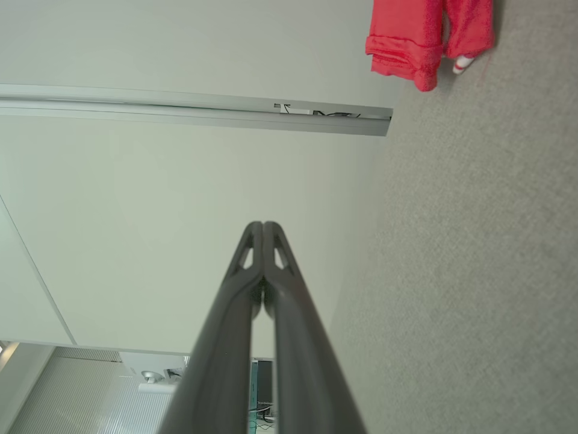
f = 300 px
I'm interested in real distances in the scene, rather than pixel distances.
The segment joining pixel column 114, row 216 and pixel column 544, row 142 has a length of 903 mm.
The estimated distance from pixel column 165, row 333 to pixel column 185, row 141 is 830 mm.
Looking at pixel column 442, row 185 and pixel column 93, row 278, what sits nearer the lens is pixel column 442, row 185.
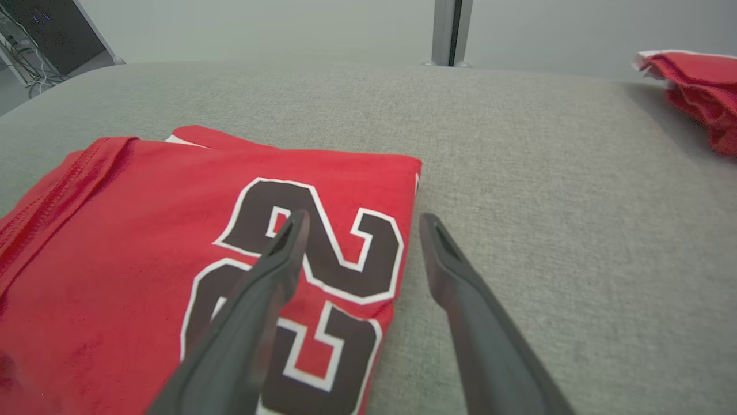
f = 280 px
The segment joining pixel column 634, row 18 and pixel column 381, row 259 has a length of 610 mm.
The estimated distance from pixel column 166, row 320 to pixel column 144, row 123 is 246 mm.
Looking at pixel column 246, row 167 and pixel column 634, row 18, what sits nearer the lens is pixel column 246, row 167.
